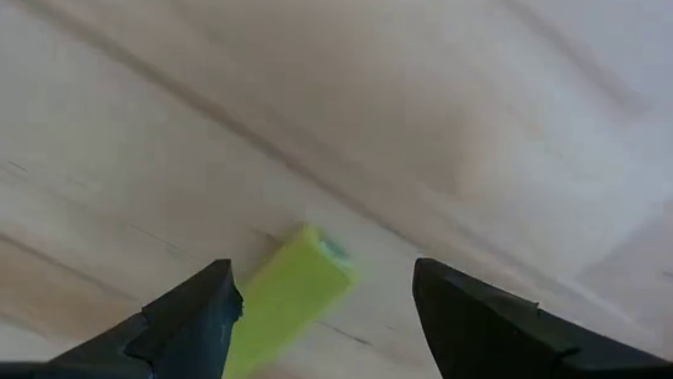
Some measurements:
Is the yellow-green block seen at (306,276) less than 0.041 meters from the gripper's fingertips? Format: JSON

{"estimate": true}

